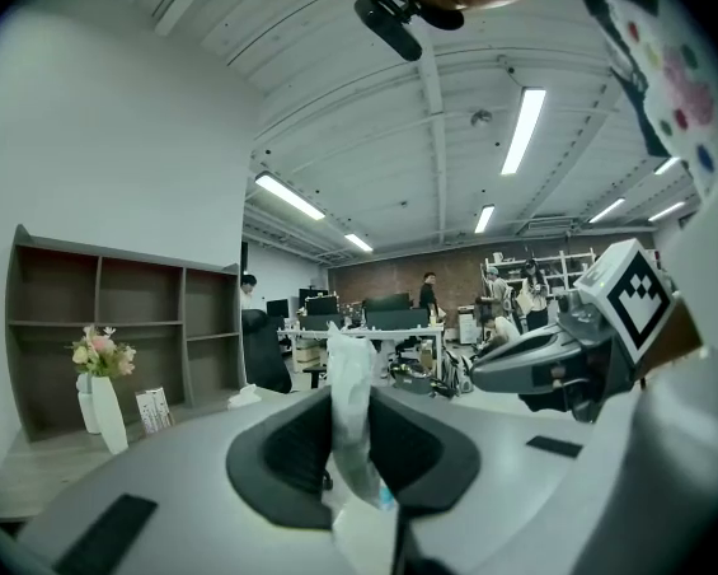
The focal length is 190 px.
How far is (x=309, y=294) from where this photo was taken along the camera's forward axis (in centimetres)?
498.0

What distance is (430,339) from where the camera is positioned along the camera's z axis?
2.872 m

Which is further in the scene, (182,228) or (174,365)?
(182,228)

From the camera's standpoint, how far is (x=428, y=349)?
7.762ft

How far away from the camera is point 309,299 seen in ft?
10.495

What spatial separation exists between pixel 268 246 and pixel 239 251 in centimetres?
394.0

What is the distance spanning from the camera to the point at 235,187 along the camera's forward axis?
93.1 centimetres

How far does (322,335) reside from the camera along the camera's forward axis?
9.748 ft

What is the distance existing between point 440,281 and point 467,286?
0.728 m

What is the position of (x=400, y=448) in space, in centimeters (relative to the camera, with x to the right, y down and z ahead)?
(1.9, 6.9, 6.8)

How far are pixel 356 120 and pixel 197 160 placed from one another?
5.343ft

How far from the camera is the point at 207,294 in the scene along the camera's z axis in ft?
2.464

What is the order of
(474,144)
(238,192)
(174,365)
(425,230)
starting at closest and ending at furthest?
(174,365), (238,192), (474,144), (425,230)

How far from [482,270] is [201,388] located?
5743 millimetres

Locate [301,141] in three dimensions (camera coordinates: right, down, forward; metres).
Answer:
(-0.618, -1.657, 1.805)

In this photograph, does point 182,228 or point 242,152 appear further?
point 242,152

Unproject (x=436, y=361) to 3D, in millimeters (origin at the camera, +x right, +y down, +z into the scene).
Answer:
(980, 926, 2236)

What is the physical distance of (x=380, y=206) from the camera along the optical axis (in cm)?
345.8

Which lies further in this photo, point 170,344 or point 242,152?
point 242,152

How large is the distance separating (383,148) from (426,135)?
533 millimetres

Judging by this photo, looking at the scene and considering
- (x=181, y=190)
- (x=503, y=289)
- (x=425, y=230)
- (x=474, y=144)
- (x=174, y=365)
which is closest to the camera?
(x=174, y=365)

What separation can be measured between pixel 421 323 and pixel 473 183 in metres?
2.490

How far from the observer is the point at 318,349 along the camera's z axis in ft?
11.600
